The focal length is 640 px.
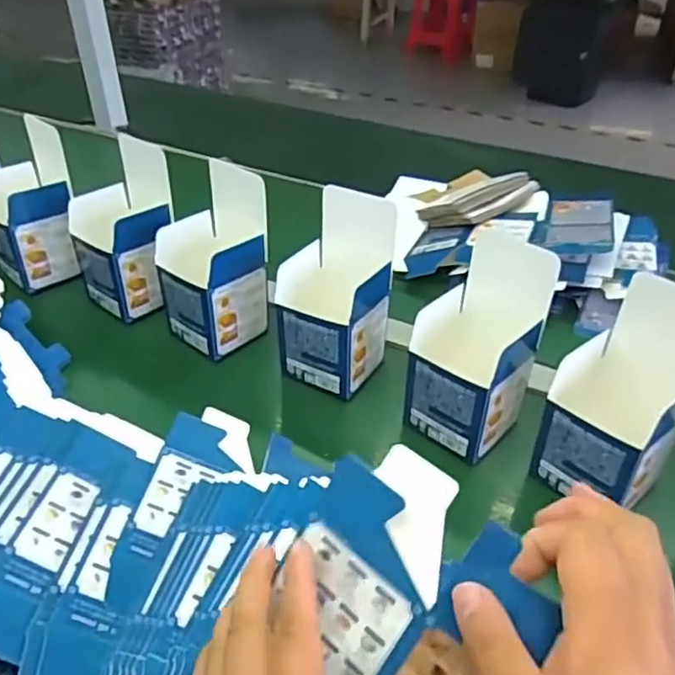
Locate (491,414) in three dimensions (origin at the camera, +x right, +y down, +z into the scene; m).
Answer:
(0.136, 0.068, 0.559)

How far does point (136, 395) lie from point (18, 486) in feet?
0.97

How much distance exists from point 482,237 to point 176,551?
0.36 m

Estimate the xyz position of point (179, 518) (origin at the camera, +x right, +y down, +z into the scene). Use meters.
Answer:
(-0.112, 0.129, 0.454)

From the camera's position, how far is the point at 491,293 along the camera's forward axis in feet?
1.90

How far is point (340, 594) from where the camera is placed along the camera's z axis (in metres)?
0.33

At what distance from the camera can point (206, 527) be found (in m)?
0.43

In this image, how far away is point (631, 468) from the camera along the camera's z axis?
19.03 inches

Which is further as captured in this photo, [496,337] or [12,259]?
[12,259]

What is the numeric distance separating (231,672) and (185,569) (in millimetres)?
120

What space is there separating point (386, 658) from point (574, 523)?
11.7cm

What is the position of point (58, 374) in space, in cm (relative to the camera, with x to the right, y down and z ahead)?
(-28.0, 3.7, 63.8)

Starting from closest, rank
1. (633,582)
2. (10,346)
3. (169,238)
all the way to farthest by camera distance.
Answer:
(633,582) < (10,346) < (169,238)

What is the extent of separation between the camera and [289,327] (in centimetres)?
62.4

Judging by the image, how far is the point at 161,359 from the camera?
754 millimetres

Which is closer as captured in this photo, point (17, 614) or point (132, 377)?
point (17, 614)

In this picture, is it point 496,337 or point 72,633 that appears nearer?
point 72,633

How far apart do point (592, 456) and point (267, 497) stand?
0.26 meters

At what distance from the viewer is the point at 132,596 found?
1.339ft

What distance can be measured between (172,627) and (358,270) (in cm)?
34.6

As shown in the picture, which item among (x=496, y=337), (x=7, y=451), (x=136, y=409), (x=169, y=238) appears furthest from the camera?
(x=136, y=409)

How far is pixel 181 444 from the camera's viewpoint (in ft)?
1.64

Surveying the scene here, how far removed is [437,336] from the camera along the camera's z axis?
62.0 cm
